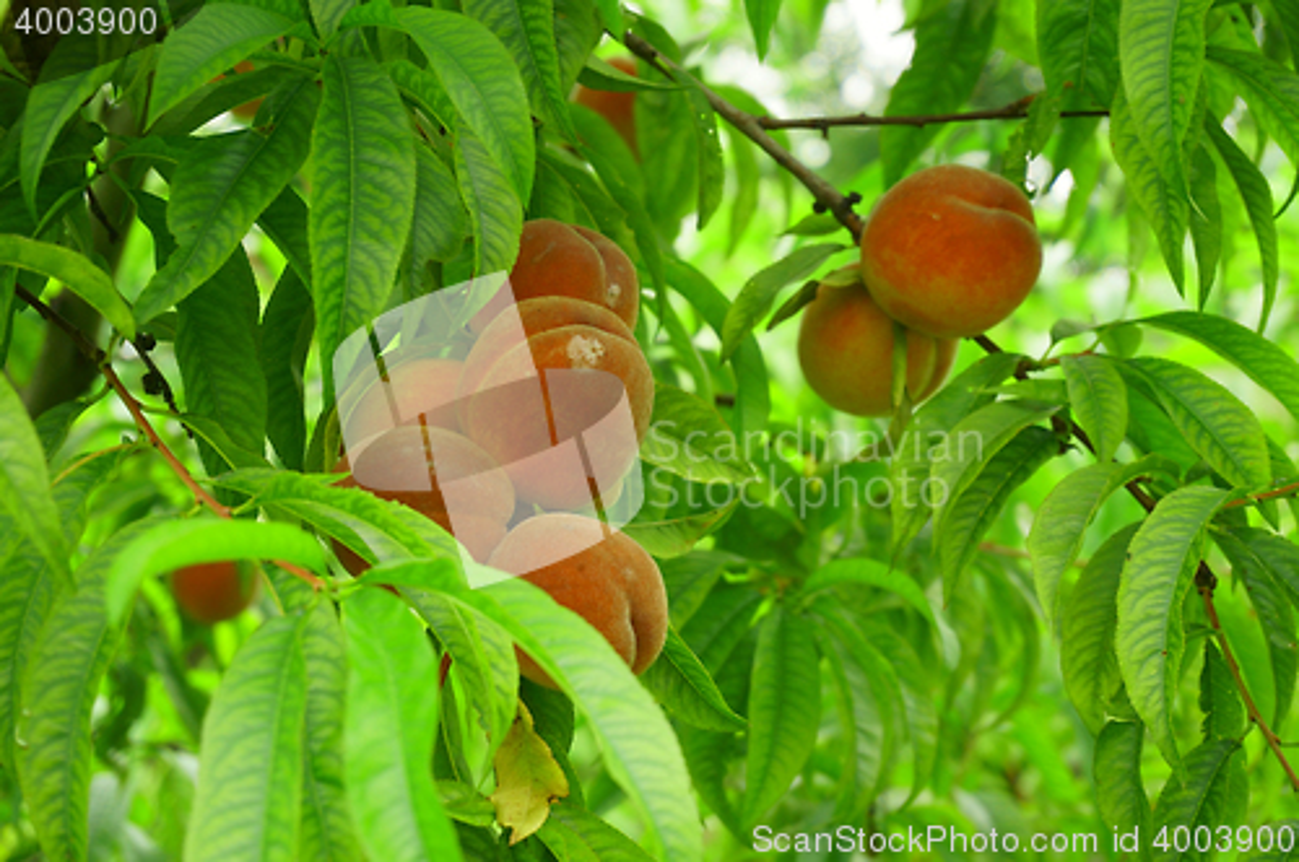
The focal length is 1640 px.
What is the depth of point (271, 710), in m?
0.398
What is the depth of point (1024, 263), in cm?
73.1
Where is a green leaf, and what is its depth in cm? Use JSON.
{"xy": [357, 198], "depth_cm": 49.4}
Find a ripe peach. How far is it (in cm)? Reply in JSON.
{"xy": [557, 398], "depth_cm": 50.8}
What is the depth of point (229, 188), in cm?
51.8
